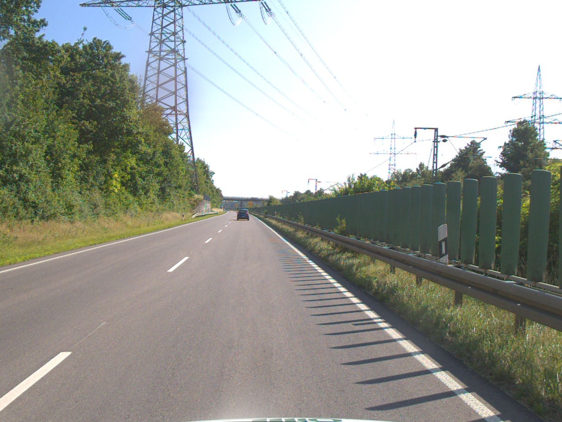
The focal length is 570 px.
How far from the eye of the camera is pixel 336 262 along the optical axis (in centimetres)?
1602

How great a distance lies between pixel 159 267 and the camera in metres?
14.9

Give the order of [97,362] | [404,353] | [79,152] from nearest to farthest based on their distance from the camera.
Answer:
1. [97,362]
2. [404,353]
3. [79,152]

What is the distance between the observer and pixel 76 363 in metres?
5.64

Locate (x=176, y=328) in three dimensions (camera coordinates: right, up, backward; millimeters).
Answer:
(-1365, -1456, -7355)

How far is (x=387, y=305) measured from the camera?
367 inches

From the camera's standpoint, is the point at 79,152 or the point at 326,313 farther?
the point at 79,152

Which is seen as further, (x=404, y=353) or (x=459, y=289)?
(x=459, y=289)

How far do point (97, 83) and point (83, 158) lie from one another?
6.77 metres

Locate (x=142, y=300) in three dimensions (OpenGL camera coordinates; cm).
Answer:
(-235, -144, -954)

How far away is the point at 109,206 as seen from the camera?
133 feet

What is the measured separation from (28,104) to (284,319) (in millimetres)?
23020

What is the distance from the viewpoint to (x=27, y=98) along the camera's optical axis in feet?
88.0

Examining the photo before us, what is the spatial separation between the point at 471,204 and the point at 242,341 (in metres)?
4.05

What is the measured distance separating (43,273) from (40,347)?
766cm

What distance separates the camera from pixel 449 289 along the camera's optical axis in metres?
9.67

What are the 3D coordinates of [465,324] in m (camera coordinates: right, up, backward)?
(2.29, -1.34, -7.11)

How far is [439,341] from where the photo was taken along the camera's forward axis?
6994 millimetres

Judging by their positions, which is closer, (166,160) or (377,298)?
(377,298)

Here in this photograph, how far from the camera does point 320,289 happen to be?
1105 centimetres

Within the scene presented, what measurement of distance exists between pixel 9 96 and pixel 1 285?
45.3 ft

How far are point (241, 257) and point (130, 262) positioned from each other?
3.76m

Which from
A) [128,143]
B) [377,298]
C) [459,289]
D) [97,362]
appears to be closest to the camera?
[97,362]
